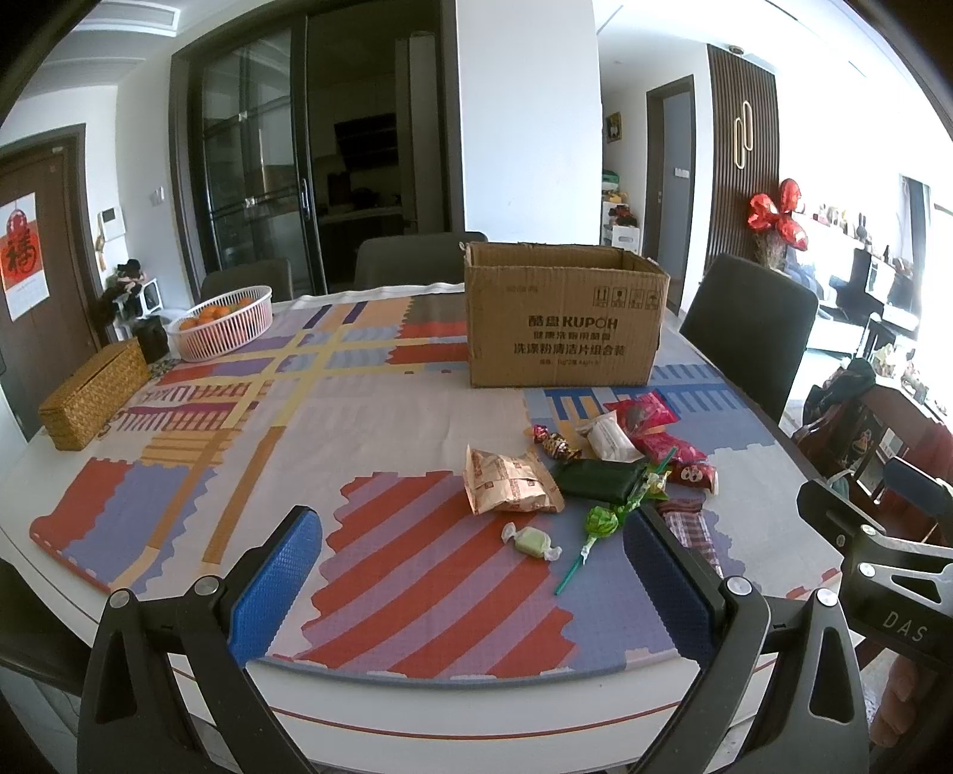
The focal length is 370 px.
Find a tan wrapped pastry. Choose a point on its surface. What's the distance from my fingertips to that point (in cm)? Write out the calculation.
Where the fingertips would meet: pixel (471, 500), depth ≈ 13.1 cm
Tan wrapped pastry: pixel (513, 484), depth ≈ 27.1 cm
Forward = object depth - fingertip depth = 27.1 - 13.1 = 14.0 cm
Right of the fingertips ≈ 3.1 cm
Down from the fingertips ≈ 2.5 cm
Straight-line distance = √(forward² + right² + down²) = √(14.0² + 3.1² + 2.5²) = 14.6 cm
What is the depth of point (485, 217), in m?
1.398
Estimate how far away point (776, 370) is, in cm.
60.4
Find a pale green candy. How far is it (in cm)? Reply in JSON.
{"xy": [532, 542], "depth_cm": 25.1}
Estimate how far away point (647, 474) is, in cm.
26.0
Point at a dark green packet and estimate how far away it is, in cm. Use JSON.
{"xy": [599, 480], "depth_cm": 28.0}
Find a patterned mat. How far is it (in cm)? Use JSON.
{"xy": [370, 417], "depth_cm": 40.2}
